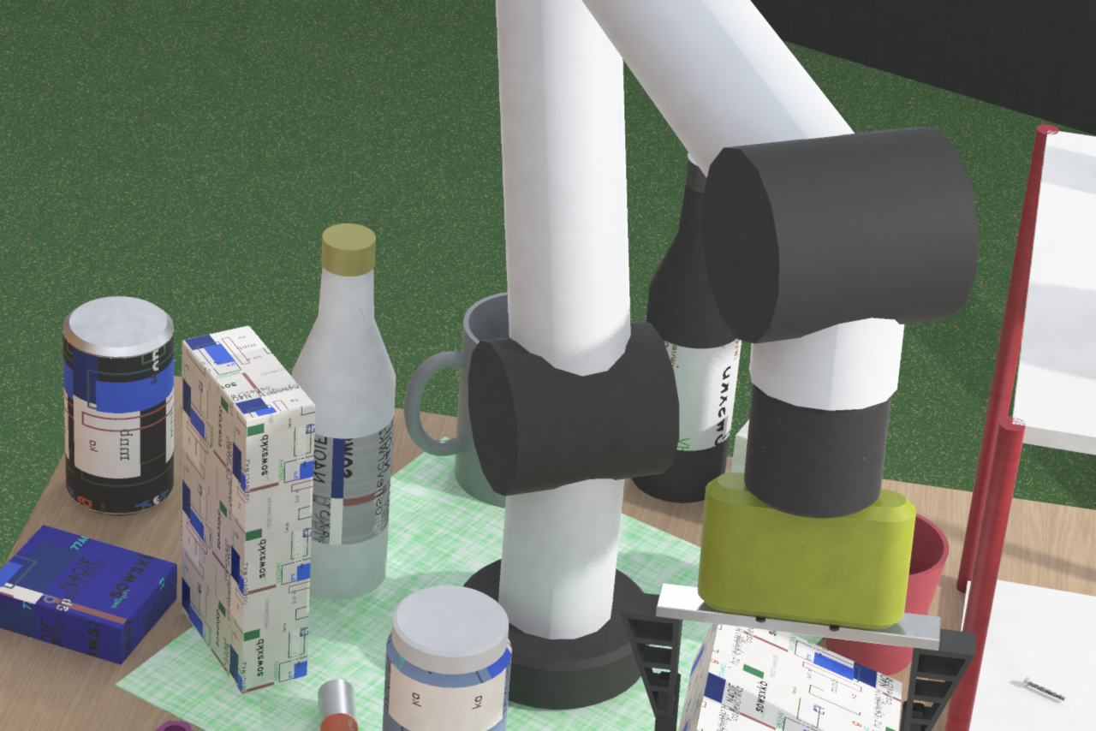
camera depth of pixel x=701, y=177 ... 1.78 metres
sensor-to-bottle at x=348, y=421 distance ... 1.71 metres
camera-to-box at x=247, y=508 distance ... 1.62 metres
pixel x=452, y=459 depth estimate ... 1.91 metres
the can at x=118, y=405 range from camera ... 1.78 metres
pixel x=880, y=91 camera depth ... 4.38 metres
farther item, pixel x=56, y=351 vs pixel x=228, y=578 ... Pixel x=56, y=351
